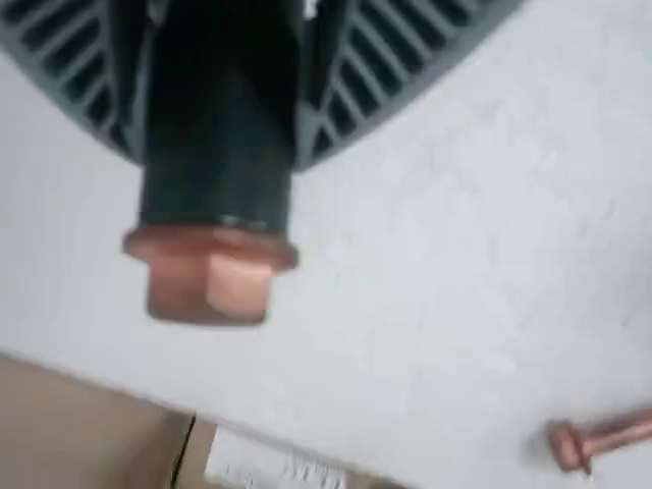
From the lens, the black sleeve located at (216, 164) is about 0.102m away.
From the lens, the point at (643, 444) is about 0.246m away.
From the lens, the point at (344, 126) is about 0.111m away.
From the lens, the point at (192, 94) is about 0.105m away.
From the lens, the point at (178, 103) is about 0.106m away.
